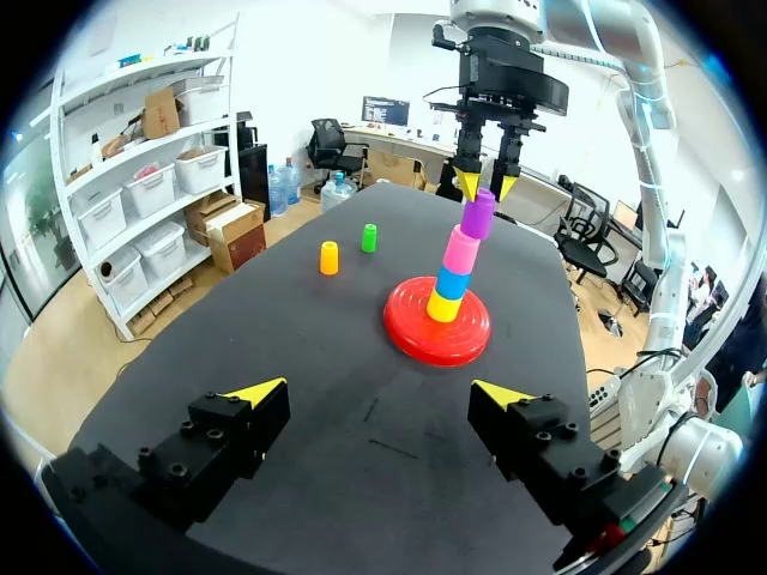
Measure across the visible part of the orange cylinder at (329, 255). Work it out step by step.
True span ≈ 6.6 cm
Edges: (329, 241), (329, 276)
Apparent span = 276 − 241 = 35 px
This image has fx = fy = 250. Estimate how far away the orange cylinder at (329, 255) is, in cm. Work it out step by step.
Distance from the camera = focal length × true span / apparent span = 250 × 6.6 / 35 = 47.1 cm
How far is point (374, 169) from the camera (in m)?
2.448
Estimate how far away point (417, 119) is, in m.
2.416
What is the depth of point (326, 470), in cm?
22.0
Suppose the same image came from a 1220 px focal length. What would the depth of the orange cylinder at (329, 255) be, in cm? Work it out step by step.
Distance from the camera = focal length × true span / apparent span = 1220 × 6.6 / 35 = 230.1 cm
